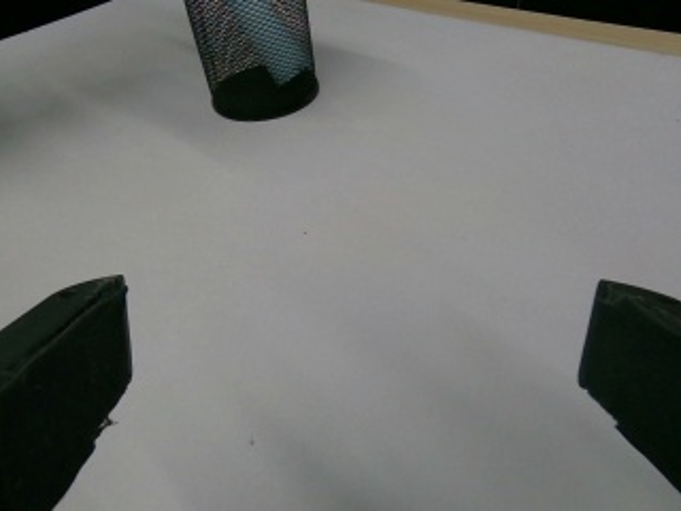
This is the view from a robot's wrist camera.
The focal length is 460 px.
front-most of the spot at 473,173, the spot at 413,256	spot at 413,256
distance between the spot at 445,241 and the spot at 533,33 (cm)	25
line length the spot at 473,173 to the spot at 239,260 (cm)	13
